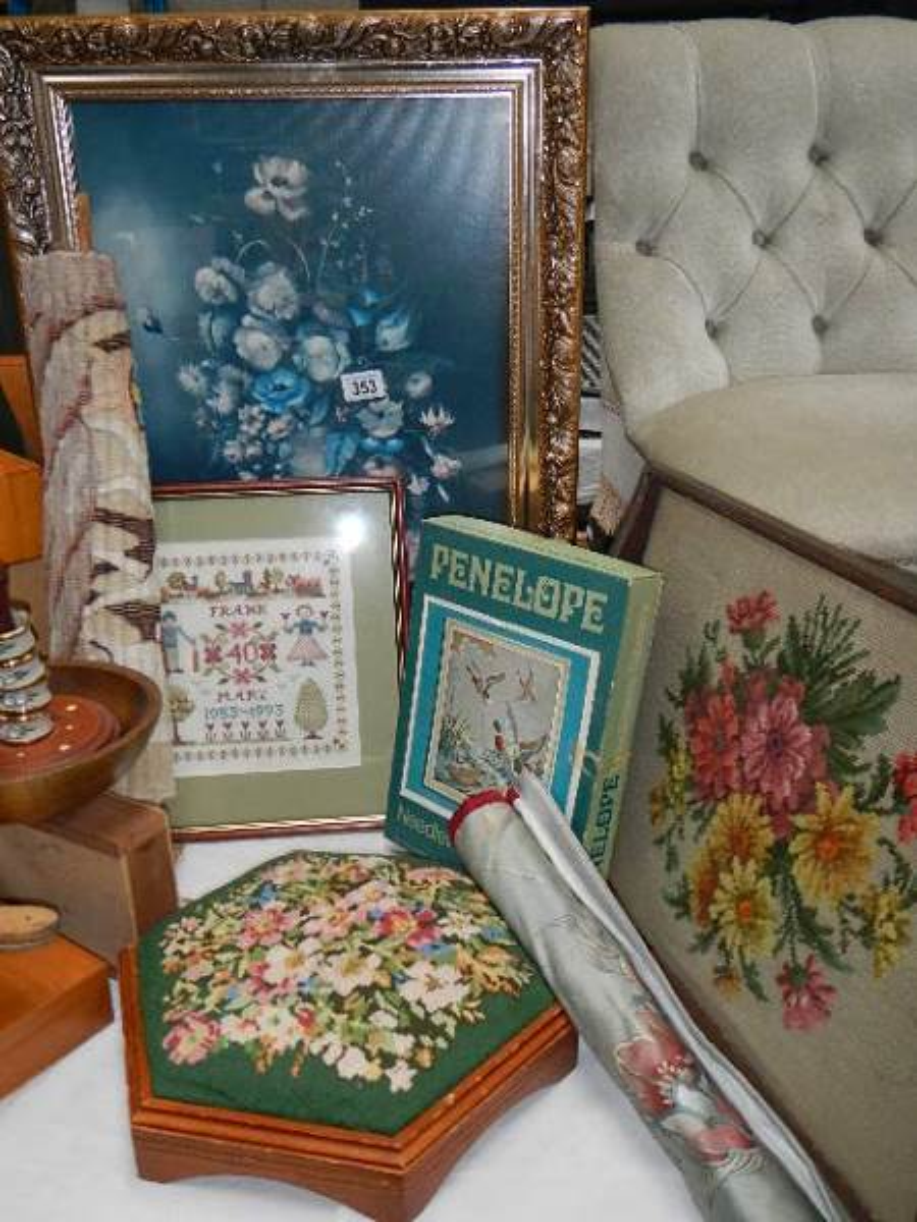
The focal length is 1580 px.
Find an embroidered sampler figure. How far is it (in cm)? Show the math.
Position in the image: (255, 656)
Edge pixels: (245, 540), (276, 770)
Size in the image = sqrt((276 - 245)^2 + (770 - 540)^2) = 232 px
Real size ≈ 21.9 cm
Depth = focal length * real size / size in the image = 1580 * 21.9 / 232 = 149.1 cm
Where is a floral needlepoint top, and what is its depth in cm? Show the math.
Position in the image: (333, 988)
Edge pixels: (145, 1009), (532, 968)
Size in the image = sqrt((532 - 145)^2 + (1009 - 968)^2) = 389 px
Real size ≈ 29.2 cm
Depth = focal length * real size / size in the image = 1580 * 29.2 / 389 = 118.6 cm
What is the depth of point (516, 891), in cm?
124.0
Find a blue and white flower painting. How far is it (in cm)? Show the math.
Position in the image: (314, 288)
Edge pixels: (74, 104), (506, 455)
Size in the image = sqrt((506 - 74)^2 + (455 - 104)^2) = 557 px
Real size ≈ 52.6 cm
Depth = focal length * real size / size in the image = 1580 * 52.6 / 557 = 149.2 cm
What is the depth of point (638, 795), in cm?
132.9
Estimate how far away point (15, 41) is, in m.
1.41
